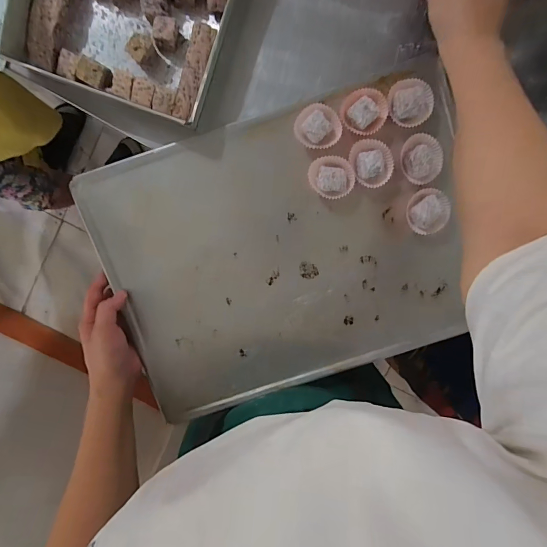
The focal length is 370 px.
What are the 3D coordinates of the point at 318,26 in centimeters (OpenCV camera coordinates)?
(5.1, -28.0, 40.7)

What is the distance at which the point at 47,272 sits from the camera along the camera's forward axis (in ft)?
4.008

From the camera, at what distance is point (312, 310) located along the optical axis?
1.521ft

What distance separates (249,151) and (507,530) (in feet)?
1.273

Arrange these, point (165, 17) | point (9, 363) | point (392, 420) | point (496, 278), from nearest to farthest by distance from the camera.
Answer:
point (392, 420) < point (496, 278) < point (165, 17) < point (9, 363)

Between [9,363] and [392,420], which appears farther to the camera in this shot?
[9,363]

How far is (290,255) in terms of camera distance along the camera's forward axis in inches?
17.79

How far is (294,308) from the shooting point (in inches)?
18.25

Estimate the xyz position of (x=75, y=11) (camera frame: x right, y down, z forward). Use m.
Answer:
(-0.218, -0.288, 0.395)

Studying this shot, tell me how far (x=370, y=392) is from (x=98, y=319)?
1.119ft

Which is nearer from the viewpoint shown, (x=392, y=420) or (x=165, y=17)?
(x=392, y=420)

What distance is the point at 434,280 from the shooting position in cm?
45.3

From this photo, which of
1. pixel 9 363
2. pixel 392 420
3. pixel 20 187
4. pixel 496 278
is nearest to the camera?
pixel 392 420

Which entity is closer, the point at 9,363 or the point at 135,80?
the point at 135,80

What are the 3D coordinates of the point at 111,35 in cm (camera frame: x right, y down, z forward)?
(-18.3, -26.9, 40.6)

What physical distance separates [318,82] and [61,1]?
286mm

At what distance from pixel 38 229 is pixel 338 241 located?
3.683 feet

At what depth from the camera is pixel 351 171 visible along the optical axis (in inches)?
16.38

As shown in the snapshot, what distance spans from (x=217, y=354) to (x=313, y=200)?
22.7 centimetres

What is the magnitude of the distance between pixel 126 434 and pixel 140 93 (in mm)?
378

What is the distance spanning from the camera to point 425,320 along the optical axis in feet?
1.514

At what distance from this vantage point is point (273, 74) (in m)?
0.412

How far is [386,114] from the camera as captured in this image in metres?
0.400
